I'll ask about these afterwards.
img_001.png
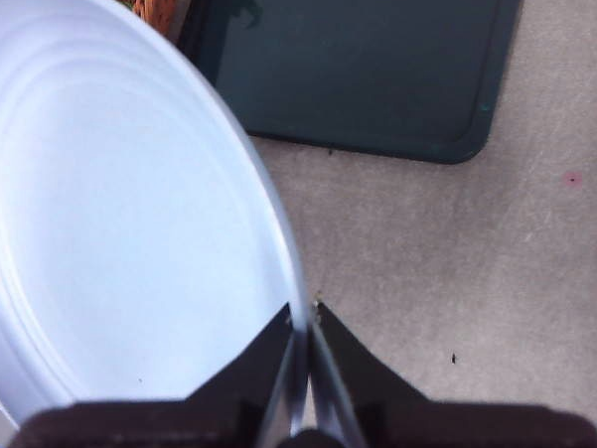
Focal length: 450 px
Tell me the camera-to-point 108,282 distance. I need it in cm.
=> Maybe 19.2 centimetres.
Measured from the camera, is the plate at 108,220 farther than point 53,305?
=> No.
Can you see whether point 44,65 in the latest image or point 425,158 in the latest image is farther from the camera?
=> My answer is point 425,158 in the latest image.
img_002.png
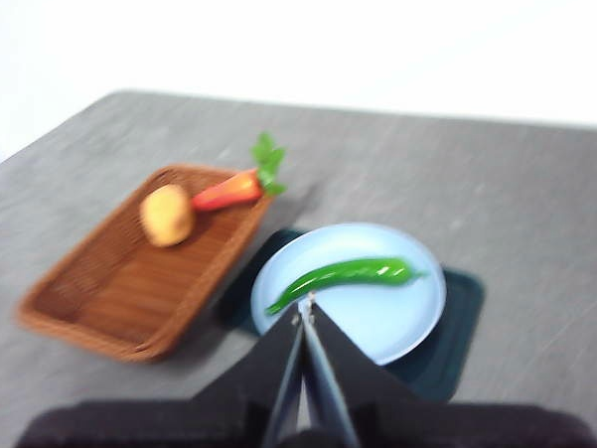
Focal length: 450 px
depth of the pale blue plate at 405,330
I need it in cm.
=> It's roughly 44.5 centimetres from the lens.
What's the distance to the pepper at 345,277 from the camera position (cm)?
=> 48.8 centimetres, roughly.
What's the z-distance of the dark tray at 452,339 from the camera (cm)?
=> The dark tray at 452,339 sits about 43.7 centimetres away.
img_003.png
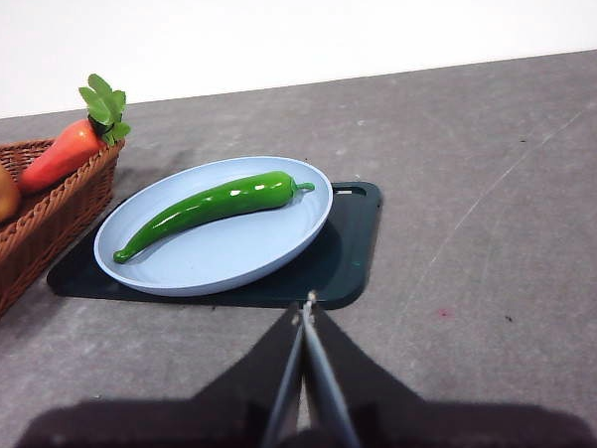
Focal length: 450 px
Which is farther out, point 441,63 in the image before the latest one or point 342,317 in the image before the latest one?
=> The more distant is point 441,63 in the image before the latest one.
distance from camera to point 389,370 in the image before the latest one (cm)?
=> That's 42.3 centimetres.
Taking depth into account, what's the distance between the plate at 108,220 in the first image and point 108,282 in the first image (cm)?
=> Roughly 2.9 centimetres.
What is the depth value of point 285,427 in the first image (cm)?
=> About 10.5 centimetres.
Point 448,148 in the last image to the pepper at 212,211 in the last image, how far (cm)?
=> They're about 24.7 centimetres apart.
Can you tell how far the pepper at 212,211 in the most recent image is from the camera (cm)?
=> Somewhere near 39.6 centimetres.
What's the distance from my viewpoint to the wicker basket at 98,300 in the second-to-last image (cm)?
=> Roughly 53.8 centimetres from the viewpoint.
